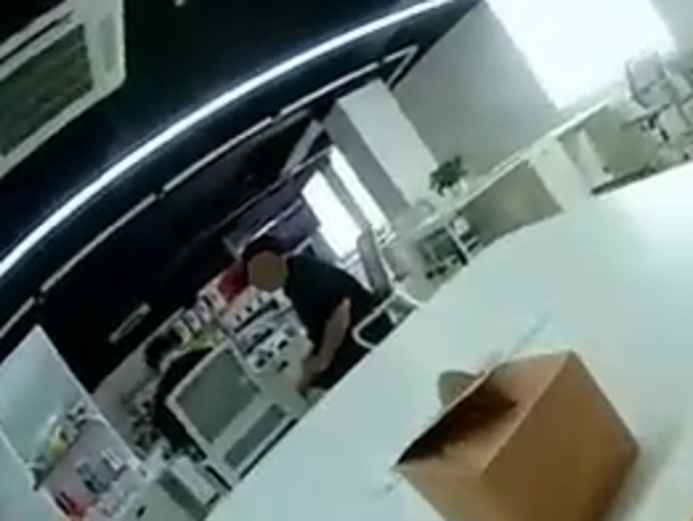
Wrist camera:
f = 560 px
The point at (678, 442) sits 0.277 m from the camera.
The estimated depth of the point at (115, 362) from the camera is 5.774 m.
The image puts the point at (460, 400) at a depth of 0.303 m.
The point at (550, 107) appears at a camera distance of 4.974 m.
The distance from the camera to the point at (545, 429) comes out to 0.275 m.
From the look of it, the point at (588, 206) is 1.030 m from the camera.
The direct distance between the point at (460, 400) and the point at (678, 442) works out to 0.137 m.
